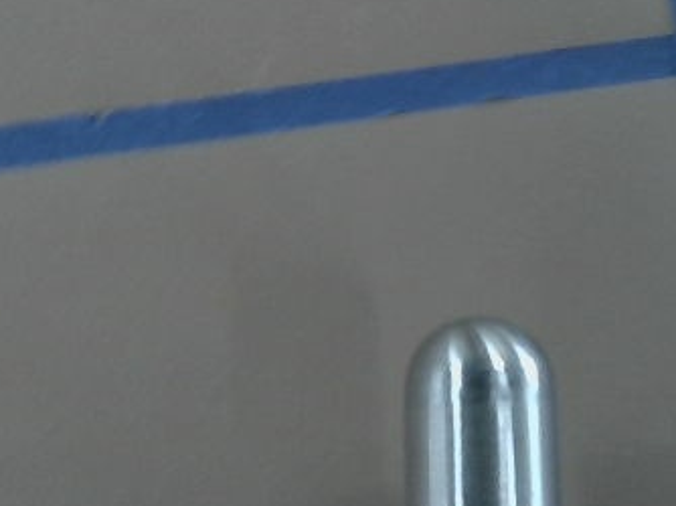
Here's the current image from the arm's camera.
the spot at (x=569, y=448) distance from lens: 19 cm
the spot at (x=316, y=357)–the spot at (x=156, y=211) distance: 5 cm
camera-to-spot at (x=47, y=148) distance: 21 cm
